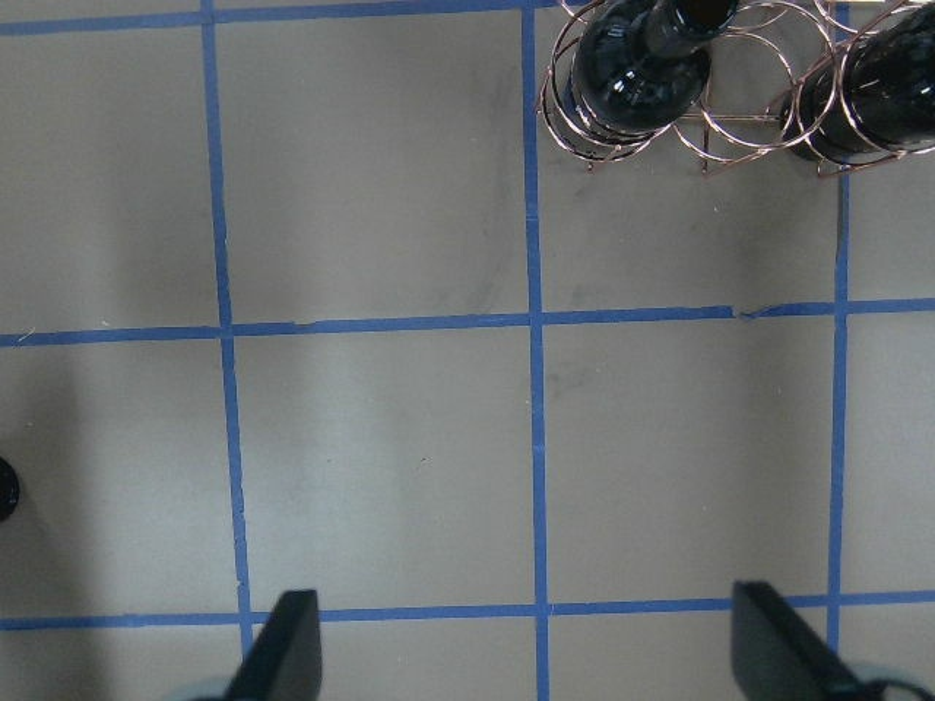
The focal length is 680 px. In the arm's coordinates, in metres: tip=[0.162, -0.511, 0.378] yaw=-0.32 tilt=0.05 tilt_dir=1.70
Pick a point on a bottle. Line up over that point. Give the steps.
Bottle: pixel (640, 69)
Going straight down, the gripper lands at: (499, 402)
Gap right in the picture ≈ 0.070 m
Gap up in the picture ≈ 0.189 m
Picture right, in the arm's axes = (cos(yaw), sin(yaw)) = (cos(-0.32), sin(-0.32)) = (0.949, -0.315)
Picture up, in the arm's axes = (-sin(yaw), cos(yaw)) = (0.315, 0.949)
Move = gap right × picture right + gap up × picture up = 0.070 × (0.949, -0.315) + 0.189 × (0.315, 0.949) = (0.126, 0.157) m
Target = tip + move = (0.162, -0.511) + (0.126, 0.157) = (0.288, -0.354) m
Distance to move = √(0.126² + 0.157²) = 0.201 m
Lined up before the move (within 0.02 m)? 0.201 ≥ 0.02, so no
